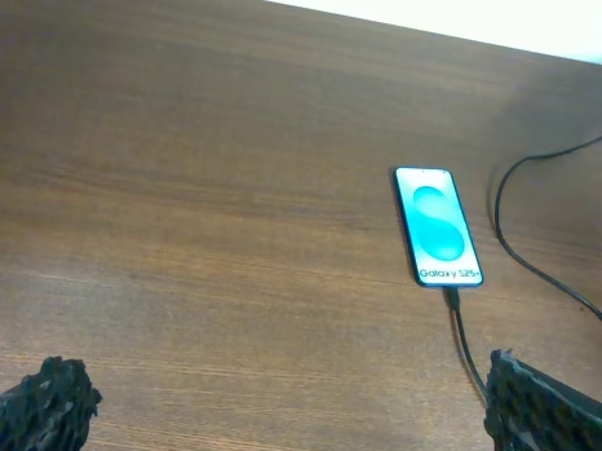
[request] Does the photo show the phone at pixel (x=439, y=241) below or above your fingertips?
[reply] above
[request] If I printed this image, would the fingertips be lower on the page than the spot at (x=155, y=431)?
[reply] no
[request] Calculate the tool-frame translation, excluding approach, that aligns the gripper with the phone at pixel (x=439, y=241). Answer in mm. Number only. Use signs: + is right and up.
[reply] (165, -143)
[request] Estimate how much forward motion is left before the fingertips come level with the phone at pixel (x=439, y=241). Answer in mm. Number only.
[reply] 348
